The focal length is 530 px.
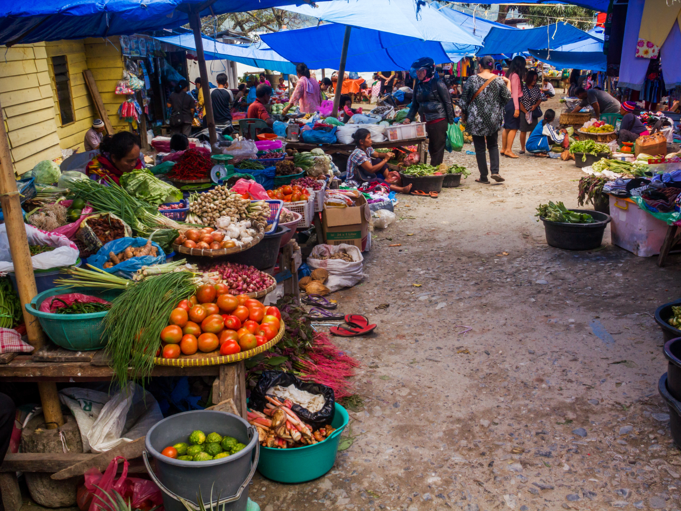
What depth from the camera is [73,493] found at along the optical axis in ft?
9.16

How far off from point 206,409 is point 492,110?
851cm

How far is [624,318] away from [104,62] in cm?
1077

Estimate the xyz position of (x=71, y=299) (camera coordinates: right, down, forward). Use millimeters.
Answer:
(-1417, 234, 2770)

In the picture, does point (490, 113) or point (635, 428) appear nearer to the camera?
point (635, 428)

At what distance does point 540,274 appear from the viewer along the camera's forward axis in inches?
232

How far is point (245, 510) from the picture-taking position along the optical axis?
244 centimetres

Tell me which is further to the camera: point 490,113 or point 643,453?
point 490,113

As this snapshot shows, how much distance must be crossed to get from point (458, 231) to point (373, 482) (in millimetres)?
5262

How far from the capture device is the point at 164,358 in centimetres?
268

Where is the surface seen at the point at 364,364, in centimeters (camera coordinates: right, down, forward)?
(19, 88, 425)

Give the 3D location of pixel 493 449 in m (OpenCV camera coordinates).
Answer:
(0.92, 1.17, 3.18)

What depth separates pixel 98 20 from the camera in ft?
19.2

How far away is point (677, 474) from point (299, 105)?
12.0m

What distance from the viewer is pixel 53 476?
2638 mm

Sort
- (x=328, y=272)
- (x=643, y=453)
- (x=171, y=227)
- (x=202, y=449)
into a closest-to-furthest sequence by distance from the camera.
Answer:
(x=202, y=449) < (x=643, y=453) < (x=171, y=227) < (x=328, y=272)

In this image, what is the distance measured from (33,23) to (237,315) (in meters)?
4.26

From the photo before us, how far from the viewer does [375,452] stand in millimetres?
3177

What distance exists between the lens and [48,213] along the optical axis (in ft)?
11.6

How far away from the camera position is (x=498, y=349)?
14.4 ft

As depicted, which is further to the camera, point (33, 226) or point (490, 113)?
point (490, 113)

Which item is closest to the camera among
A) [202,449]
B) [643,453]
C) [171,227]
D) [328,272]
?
[202,449]

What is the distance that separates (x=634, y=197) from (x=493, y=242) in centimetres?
176
